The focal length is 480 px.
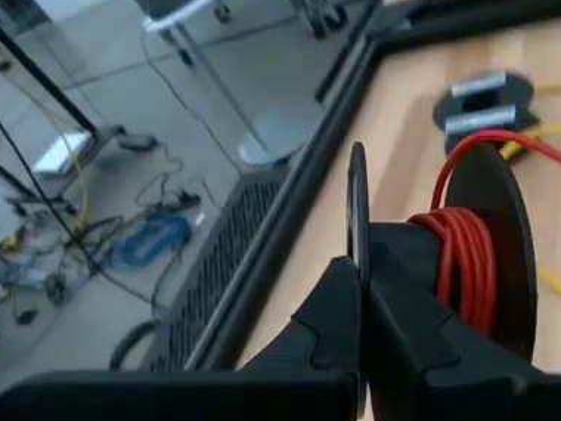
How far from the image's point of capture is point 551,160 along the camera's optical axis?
29.2 centimetres

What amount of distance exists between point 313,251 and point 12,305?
2198mm

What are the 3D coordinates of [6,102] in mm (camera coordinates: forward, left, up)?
(3595, 1984, 787)

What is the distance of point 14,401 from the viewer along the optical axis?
35 mm

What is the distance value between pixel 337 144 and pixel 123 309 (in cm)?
150.6

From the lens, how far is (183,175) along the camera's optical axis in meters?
2.172

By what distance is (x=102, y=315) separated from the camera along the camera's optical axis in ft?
5.809

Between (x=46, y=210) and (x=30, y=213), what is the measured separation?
0.171 metres

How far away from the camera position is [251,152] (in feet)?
6.433

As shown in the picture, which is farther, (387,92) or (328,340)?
(387,92)

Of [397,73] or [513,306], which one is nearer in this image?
[513,306]

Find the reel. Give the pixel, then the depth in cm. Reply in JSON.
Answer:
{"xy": [470, 256], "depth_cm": 11.5}

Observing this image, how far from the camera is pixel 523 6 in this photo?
391 mm

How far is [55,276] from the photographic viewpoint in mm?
2108

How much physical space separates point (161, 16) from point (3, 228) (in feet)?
5.763

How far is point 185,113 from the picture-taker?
8.777 feet

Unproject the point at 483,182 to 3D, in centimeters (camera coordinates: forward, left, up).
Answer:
(12.3, -5.4, 0.7)

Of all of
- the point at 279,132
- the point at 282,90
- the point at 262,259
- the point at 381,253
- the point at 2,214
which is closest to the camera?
the point at 381,253
